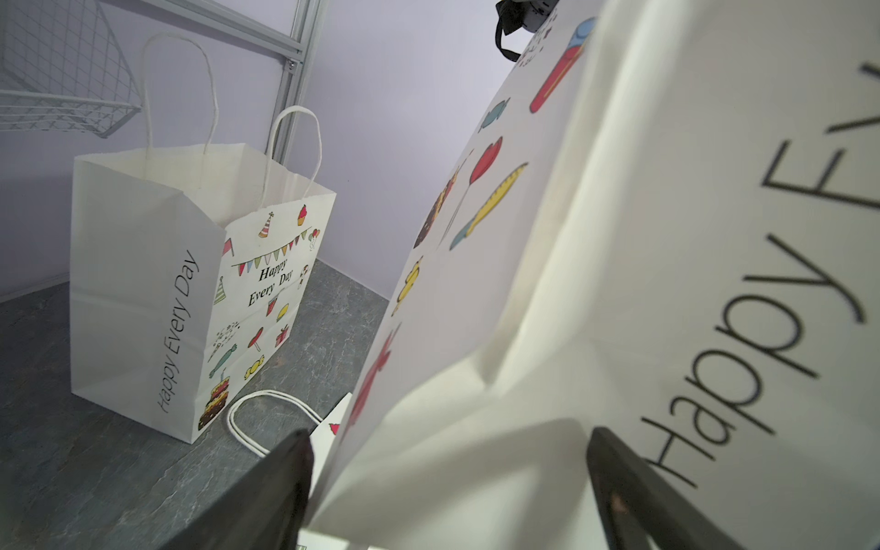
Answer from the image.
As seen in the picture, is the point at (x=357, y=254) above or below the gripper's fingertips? above
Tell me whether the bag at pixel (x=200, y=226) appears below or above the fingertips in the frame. above
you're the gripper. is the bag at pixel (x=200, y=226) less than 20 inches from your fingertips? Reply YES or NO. YES
